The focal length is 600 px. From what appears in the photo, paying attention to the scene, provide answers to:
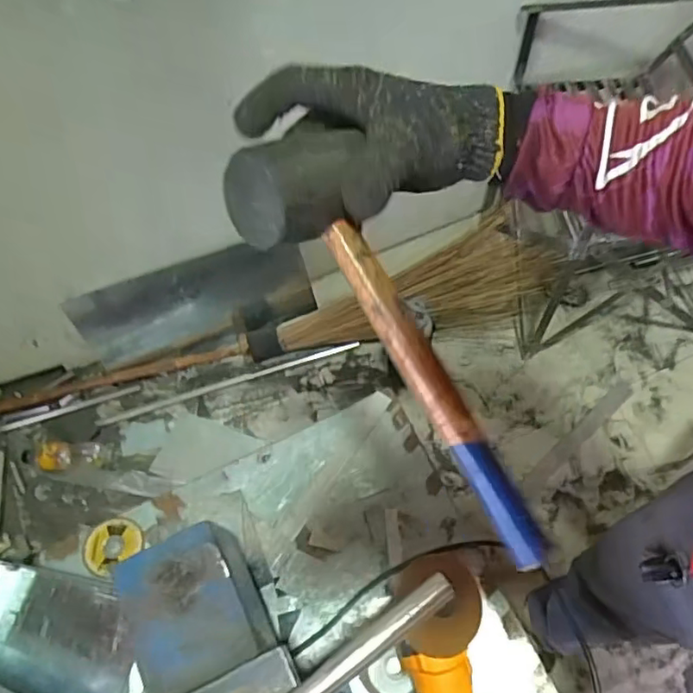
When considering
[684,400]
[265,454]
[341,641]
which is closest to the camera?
[341,641]

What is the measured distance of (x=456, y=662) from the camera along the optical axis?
58.2 centimetres

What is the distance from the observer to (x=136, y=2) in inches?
33.53

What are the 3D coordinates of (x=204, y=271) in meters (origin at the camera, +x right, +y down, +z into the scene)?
(-0.311, -0.163, 1.385)

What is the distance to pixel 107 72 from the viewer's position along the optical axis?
0.946 m

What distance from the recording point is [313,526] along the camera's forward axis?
74.2 centimetres

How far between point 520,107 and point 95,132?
85.9 cm

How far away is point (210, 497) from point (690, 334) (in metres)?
1.176

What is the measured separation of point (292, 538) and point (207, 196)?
0.738m

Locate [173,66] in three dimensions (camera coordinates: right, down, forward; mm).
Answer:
(-253, -417, 957)

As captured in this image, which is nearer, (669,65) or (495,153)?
(495,153)

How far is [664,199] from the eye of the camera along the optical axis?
38.4cm

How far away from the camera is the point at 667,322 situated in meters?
1.360

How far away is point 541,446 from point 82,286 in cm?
104.9

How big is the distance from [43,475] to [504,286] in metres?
1.079

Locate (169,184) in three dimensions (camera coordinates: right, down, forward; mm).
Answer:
(-322, -297, 1173)

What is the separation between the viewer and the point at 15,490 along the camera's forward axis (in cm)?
132.3

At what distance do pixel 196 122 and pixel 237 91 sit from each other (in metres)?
0.090

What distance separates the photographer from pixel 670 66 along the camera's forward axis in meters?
1.203

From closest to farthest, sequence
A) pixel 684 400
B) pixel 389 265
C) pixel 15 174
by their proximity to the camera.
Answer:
pixel 15 174, pixel 684 400, pixel 389 265

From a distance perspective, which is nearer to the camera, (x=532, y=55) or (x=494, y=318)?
(x=532, y=55)

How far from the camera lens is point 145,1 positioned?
0.848 m

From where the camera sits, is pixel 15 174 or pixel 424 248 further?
pixel 424 248
